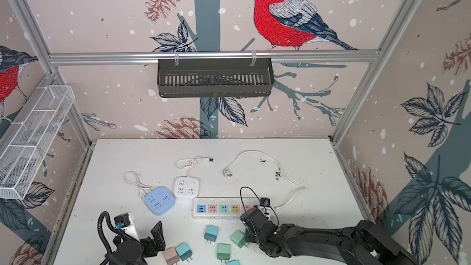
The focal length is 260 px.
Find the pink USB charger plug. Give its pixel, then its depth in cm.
(171, 256), 86.2 cm
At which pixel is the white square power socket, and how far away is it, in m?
(184, 186), 1.039 m
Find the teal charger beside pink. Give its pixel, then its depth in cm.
(184, 251), 87.4 cm
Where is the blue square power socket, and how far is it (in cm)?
(160, 200), 100.1 cm
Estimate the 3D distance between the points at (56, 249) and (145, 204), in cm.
34.1
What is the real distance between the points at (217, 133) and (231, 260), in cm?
61.2
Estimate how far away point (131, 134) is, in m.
1.262
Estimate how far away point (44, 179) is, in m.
0.971
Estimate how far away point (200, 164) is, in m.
1.139
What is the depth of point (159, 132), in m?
1.250
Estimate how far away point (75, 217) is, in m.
0.988
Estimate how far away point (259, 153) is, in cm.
116.0
